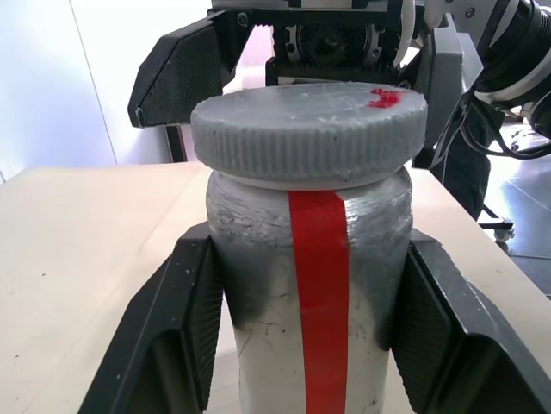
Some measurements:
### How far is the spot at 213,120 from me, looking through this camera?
6.2 cm.

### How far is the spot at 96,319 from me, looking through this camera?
31.3 cm.

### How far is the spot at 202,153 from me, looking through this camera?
6.7 cm.

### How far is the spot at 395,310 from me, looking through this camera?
7.9 cm.

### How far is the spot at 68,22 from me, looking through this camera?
77.2 cm.

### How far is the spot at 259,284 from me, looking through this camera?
6.9 cm.

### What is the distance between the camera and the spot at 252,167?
6.0 cm.

